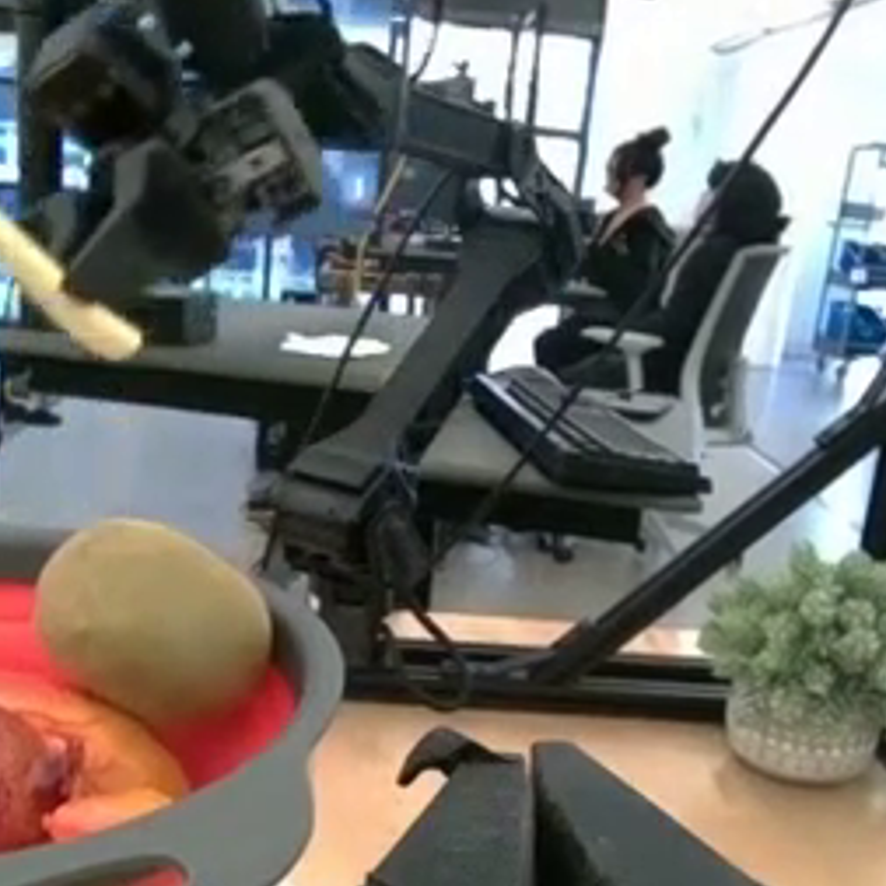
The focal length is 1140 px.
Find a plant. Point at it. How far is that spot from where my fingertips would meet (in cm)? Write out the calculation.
Where the fingertips would meet: pixel (520, 780), depth: about 11.0 cm
Plant: pixel (821, 642), depth: about 65.3 cm
Forward = object depth - fingertip depth = 65.3 - 11.0 = 54.3 cm
Right of the fingertips: about 22.4 cm
Down from the fingertips: about 1.6 cm
Total distance = sqrt(forward^2 + right^2 + down^2) = sqrt(54.3^2 + 22.4^2 + 1.6^2) = 58.8 cm
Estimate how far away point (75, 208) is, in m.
0.512
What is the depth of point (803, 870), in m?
0.616
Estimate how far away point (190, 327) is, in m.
1.224
